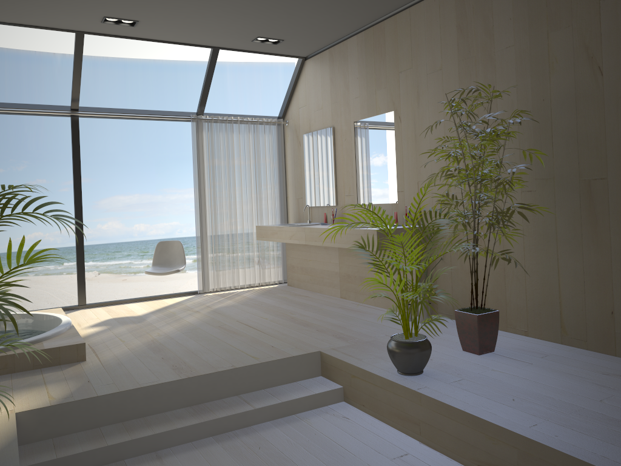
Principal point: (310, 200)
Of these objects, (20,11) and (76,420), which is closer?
(76,420)

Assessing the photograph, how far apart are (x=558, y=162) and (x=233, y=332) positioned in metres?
2.72

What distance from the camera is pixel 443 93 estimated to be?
4464 mm

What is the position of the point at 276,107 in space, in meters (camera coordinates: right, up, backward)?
(-1.08, 2.96, -16.94)

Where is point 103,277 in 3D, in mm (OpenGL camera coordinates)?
(-5954, -2207, -15433)

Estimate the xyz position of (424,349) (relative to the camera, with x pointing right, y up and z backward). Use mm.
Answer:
(640, -839, -3022)

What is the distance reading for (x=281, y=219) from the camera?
6.82 m

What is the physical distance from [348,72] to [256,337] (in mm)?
2942

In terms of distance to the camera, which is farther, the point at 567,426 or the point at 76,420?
the point at 76,420

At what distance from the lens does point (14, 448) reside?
2.34m

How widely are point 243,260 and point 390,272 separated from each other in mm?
3766

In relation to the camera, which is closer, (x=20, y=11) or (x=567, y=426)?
(x=567, y=426)

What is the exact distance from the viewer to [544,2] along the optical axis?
3615 mm

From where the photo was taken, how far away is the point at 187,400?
3.20m

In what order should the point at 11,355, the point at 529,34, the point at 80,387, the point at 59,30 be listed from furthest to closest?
the point at 59,30 → the point at 529,34 → the point at 11,355 → the point at 80,387

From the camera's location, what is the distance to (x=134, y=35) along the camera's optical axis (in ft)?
17.5

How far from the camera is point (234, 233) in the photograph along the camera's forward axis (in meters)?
6.48

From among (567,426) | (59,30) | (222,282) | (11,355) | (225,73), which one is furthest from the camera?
(225,73)

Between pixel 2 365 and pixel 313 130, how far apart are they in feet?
13.0

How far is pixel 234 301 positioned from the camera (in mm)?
5734

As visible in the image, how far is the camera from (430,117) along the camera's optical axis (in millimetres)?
4603

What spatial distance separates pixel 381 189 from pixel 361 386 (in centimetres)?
235

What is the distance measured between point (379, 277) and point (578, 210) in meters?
1.47
